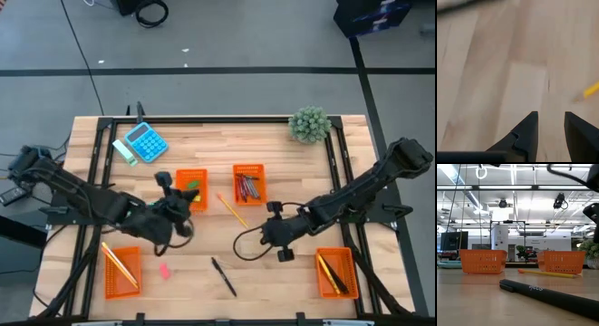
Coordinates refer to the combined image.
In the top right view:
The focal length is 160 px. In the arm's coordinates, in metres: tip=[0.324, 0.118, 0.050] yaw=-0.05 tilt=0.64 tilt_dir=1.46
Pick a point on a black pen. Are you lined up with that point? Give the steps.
Black pen: pixel (440, 11)
Spot straight below the gripper: (545, 124)
Gap right in the picture ≈ -0.125 m
Gap up in the picture ≈ 0.131 m
Picture right, in the arm's axes = (cos(yaw), sin(yaw)) = (cos(-0.05), sin(-0.05)) = (0.999, -0.050)
Picture up, in the arm's axes = (-sin(yaw), cos(yaw)) = (0.050, 0.999)
Move = gap right × picture right + gap up × picture up = -0.125 × (0.999, -0.050) + 0.131 × (0.050, 0.999) = (-0.118, 0.137) m
New position = tip + move = (0.324, 0.118) + (-0.118, 0.137) = (0.206, 0.255) m
Distance to move = √((-0.118)² + 0.137²) = 0.181 m
Lined up (within 0.02 m)? 0.181 ≥ 0.02, so no
